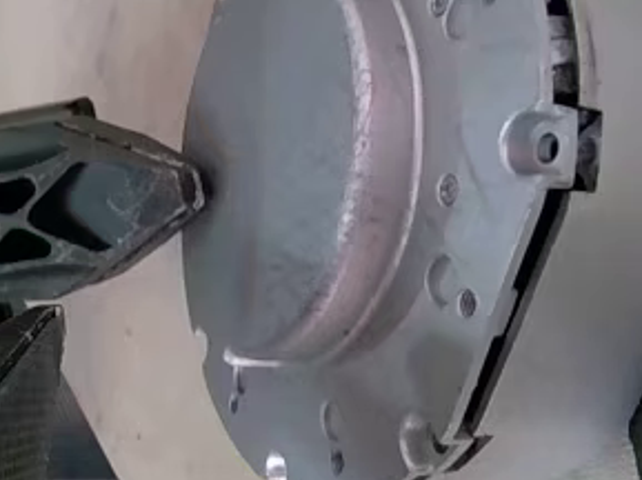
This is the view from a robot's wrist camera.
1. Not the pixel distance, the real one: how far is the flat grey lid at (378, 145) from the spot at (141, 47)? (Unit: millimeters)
I get 163 millimeters.
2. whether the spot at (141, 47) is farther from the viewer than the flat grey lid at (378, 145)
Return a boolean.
True
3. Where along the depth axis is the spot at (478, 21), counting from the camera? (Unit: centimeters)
I'd say 8 centimeters.
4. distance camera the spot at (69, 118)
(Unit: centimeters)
It's 13 centimeters away.
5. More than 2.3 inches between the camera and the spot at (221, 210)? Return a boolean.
True
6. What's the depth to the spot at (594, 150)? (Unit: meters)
0.08 meters, roughly.
